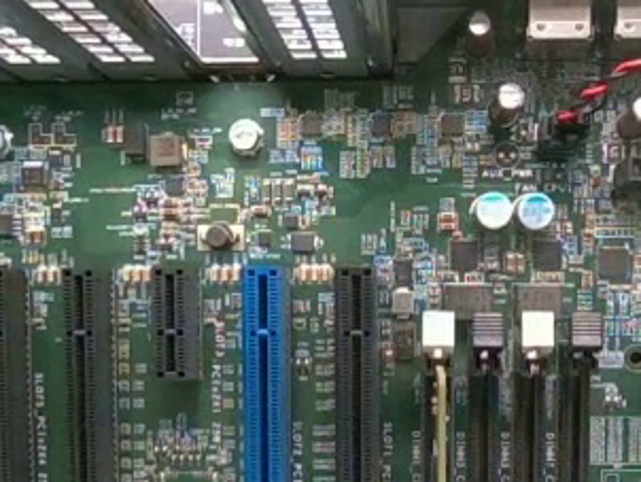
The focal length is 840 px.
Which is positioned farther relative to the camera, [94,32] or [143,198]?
[143,198]

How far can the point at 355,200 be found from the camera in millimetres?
193

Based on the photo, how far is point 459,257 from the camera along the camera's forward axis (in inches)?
7.38

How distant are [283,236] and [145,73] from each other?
47mm

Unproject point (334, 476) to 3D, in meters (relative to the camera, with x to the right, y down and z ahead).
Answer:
(0.003, 0.054, 0.188)

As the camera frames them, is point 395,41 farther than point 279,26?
Yes

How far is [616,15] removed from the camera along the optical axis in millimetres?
173

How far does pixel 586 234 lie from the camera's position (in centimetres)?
18.5

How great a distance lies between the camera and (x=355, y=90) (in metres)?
0.20

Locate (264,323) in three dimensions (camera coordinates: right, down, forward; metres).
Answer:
(-0.012, 0.018, 0.186)

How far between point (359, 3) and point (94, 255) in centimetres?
8.8

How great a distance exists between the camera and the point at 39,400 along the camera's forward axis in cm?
19.8

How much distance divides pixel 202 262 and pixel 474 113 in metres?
0.07

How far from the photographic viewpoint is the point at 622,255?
183 mm

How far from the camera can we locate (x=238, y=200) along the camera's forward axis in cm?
19.6

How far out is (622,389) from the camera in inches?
7.12

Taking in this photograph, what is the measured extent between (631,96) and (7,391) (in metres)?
0.15

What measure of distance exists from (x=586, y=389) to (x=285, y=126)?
0.09 m

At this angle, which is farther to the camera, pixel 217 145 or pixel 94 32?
pixel 217 145

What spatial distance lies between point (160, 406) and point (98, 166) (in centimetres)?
5.7

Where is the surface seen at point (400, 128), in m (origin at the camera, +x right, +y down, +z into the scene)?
(0.018, -0.025, 0.193)
